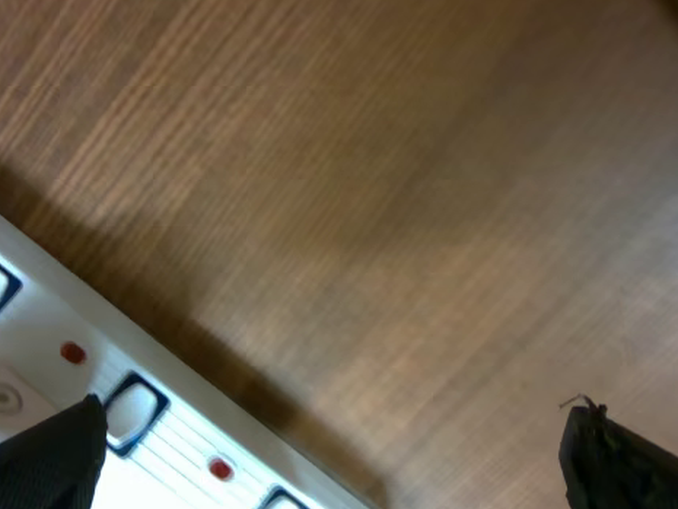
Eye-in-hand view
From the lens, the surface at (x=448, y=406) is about 5.9 inches away.
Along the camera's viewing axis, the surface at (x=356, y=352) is 5.8 inches out.
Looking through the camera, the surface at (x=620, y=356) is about 5.6 inches away.
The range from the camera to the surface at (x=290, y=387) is 6.0 inches.
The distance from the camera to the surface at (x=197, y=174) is 5.7 inches.
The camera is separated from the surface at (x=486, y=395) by 5.8 inches.
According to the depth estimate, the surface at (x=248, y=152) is 5.6 inches from the camera.
